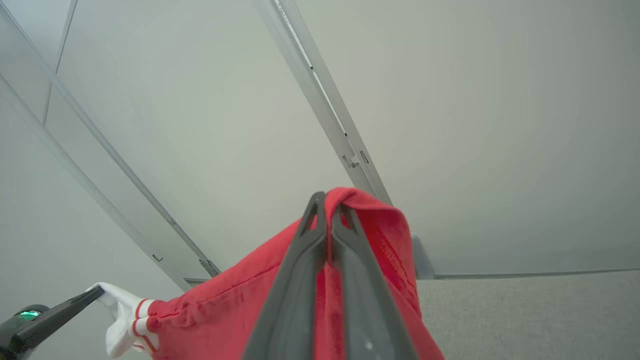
Query: If I'm looking through this camera, how far away is the grey worktop at (525,315), in mm? No need to be exact. Leave out the unit.
Result: 264
Query: Is the distance from the camera to the spot at pixel (367,136) smaller than the distance from the camera to the pale wall at (475,125)? Write 1 for yes and 0 for no.
Result: 0
Query: The spot at pixel (330,151) is how far from the camera, in mm? No need to be exact. Leave out the unit.
Result: 630
Query: If I'm looking through this camera, how far away is the spot at pixel (561,115), in mm? No need to be exact. Leave out the unit.
Result: 391
Query: If I'm looking through this camera, how far away is the spot at pixel (101,124), in mm? No need to be exact. Leave out the unit.
Result: 1043
